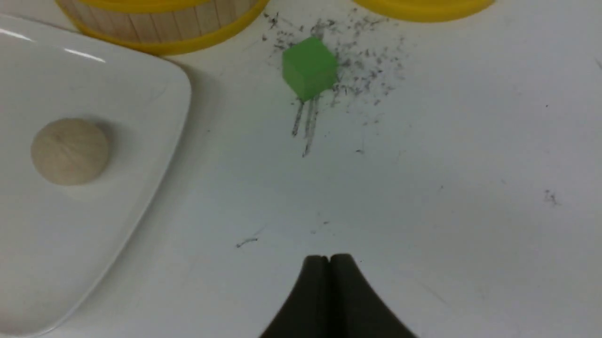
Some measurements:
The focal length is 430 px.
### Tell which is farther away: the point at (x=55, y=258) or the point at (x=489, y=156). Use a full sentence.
Of the point at (x=55, y=258) and the point at (x=489, y=156), the more remote from the camera is the point at (x=489, y=156).

